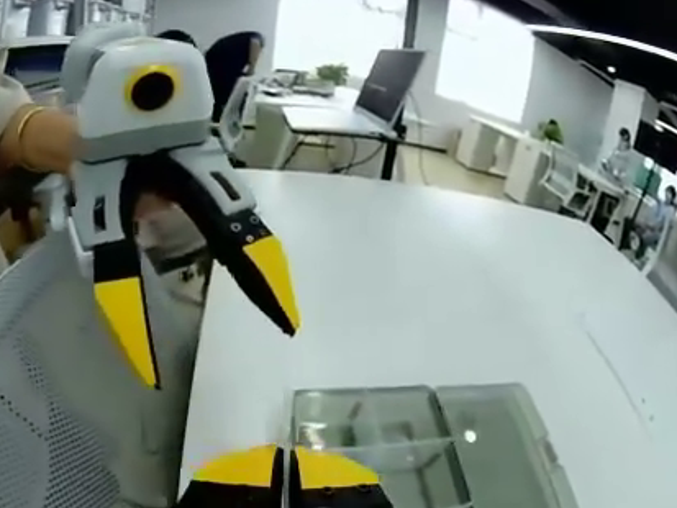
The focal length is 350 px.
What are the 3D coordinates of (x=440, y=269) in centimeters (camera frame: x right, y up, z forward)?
(15.6, -2.1, 51.5)

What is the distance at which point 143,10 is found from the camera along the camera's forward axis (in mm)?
2238

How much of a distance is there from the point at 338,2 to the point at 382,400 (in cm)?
497.7

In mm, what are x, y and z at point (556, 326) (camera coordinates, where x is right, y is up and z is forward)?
(337, -98, 445)

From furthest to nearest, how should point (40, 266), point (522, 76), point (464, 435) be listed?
point (522, 76)
point (464, 435)
point (40, 266)

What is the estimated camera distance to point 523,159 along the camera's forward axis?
338.6 cm

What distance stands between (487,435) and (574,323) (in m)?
0.344

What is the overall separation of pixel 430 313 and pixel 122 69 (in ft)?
1.304

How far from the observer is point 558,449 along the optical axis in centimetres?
26.2

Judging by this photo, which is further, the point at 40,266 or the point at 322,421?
the point at 322,421

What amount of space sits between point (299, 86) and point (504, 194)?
8.501 feet

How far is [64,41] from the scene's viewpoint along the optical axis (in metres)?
1.208

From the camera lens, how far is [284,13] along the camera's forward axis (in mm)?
3786

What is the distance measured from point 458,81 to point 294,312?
5253mm

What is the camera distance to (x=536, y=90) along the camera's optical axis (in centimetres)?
438.3

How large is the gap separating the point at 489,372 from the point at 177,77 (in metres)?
0.386

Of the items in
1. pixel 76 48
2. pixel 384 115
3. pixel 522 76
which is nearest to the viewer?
pixel 76 48

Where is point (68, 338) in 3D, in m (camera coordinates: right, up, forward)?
(-0.182, -0.053, 0.177)

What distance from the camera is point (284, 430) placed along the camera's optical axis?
0.250 metres

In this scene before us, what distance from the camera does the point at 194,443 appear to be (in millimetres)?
220

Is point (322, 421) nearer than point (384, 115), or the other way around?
point (322, 421)

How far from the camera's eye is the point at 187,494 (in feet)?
0.204

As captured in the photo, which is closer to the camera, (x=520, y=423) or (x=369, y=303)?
(x=520, y=423)
